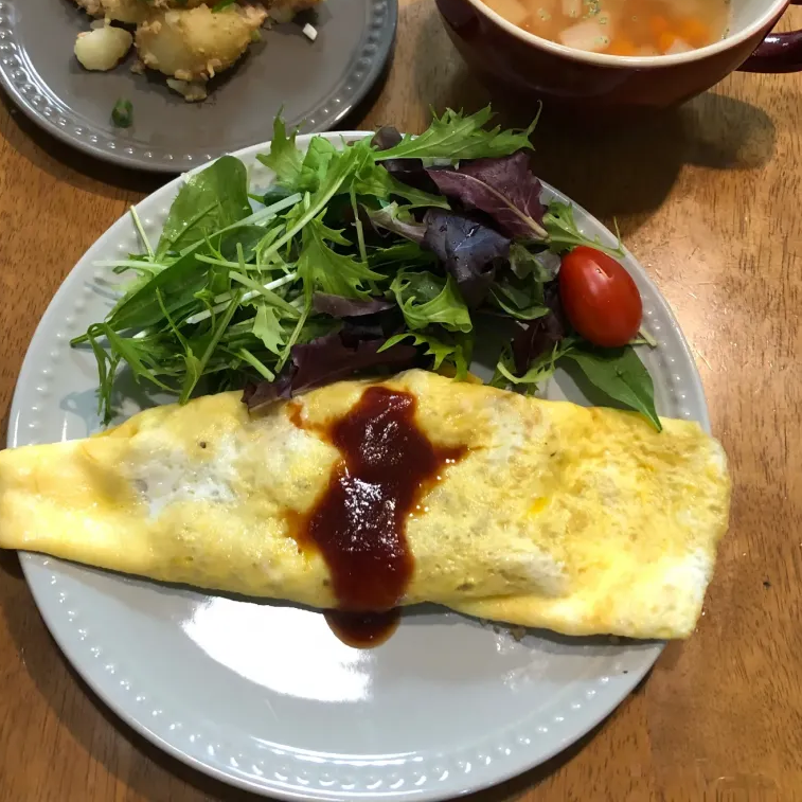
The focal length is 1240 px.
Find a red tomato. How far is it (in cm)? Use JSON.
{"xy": [600, 298], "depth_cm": 39.0}
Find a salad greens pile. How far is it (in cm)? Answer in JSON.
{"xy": [356, 273], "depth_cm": 39.4}
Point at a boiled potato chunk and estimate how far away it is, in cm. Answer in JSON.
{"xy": [195, 40], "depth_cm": 43.7}
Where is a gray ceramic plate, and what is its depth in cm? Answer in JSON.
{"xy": [260, 74], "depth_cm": 45.7}
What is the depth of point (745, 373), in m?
0.429
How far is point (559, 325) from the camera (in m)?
0.400
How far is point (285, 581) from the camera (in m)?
0.374
